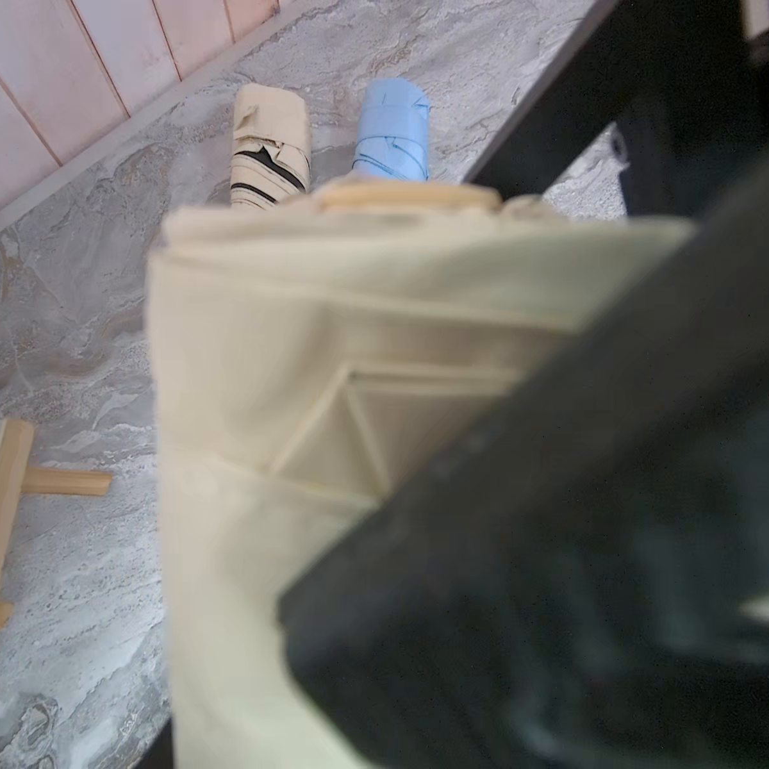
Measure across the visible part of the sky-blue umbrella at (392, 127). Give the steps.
True span ≈ 5.9 cm
Edge pixels: (358, 123), (428, 133)
Span in pixels = sqrt((428 - 358)^2 + (133 - 123)^2) = 71 px
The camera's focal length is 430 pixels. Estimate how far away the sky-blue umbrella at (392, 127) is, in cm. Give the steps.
Depth = focal length * true span / span in pixels = 430 * 5.9 / 71 = 35.7 cm
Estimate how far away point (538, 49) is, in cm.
44.7
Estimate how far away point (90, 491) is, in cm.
28.1
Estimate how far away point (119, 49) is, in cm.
35.6
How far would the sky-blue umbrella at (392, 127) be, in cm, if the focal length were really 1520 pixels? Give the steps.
Depth = focal length * true span / span in pixels = 1520 * 5.9 / 71 = 126.3 cm
